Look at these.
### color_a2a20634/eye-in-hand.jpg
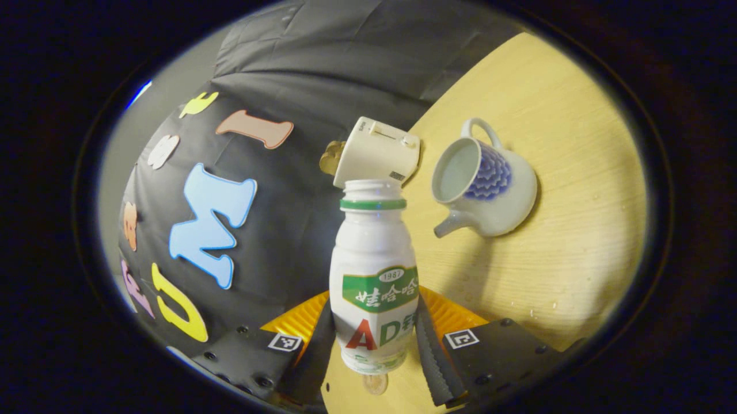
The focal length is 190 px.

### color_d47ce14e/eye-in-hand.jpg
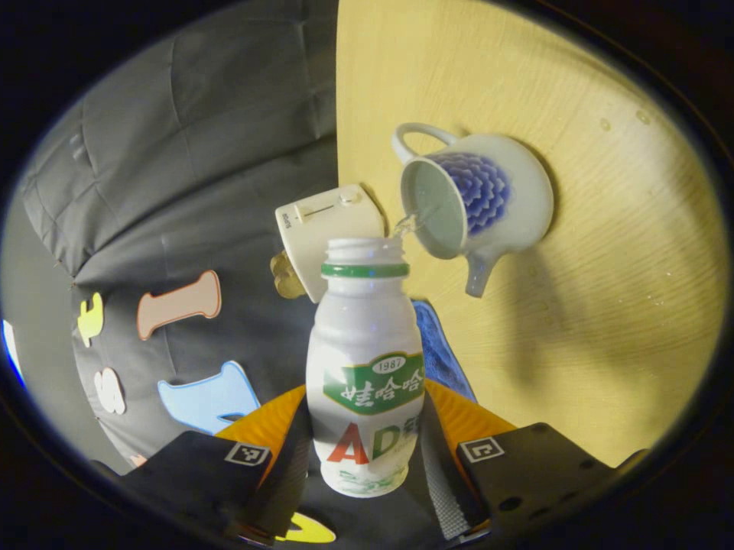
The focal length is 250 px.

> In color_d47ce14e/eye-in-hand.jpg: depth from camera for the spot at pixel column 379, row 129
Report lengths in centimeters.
Depth: 25.6 cm.
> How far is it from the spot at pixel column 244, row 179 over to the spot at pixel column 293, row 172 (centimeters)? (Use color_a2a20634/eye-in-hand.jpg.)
About 16.1 cm apart.
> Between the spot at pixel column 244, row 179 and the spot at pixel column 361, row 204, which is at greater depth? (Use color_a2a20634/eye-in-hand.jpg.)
The spot at pixel column 244, row 179 is further.
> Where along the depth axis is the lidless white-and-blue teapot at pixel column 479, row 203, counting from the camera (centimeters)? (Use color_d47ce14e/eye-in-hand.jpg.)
9.7 cm.
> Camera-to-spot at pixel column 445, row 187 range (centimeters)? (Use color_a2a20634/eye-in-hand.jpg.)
Depth: 13.3 cm.
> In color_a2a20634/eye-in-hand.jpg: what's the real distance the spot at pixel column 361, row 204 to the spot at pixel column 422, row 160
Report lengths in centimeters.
About 32.9 cm apart.
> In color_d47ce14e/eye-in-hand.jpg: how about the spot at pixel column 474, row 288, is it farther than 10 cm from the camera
Yes.
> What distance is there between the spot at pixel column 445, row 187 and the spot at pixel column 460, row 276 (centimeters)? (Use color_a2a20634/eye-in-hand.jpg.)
Looks like 10.9 cm.
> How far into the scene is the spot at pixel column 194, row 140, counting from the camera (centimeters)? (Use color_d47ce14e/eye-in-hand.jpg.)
Depth: 36.5 cm.
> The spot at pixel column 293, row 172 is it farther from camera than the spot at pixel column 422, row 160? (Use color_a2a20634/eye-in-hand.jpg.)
Yes.
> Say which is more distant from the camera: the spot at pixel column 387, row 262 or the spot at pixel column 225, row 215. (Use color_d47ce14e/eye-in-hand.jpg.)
My answer is the spot at pixel column 225, row 215.
